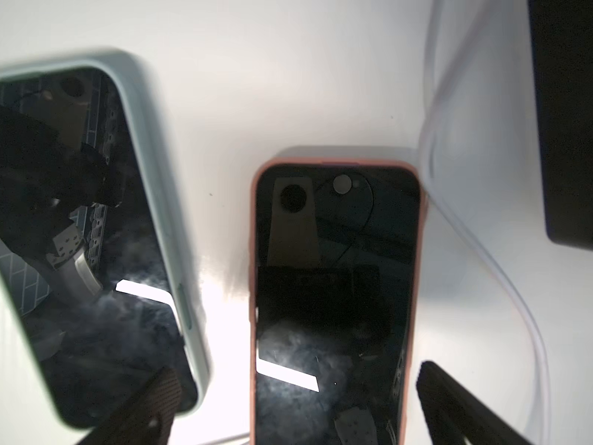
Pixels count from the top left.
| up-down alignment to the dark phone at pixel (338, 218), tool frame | 4.2 cm up |
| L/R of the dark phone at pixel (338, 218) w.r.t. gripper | right |
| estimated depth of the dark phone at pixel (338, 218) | 11.0 cm |
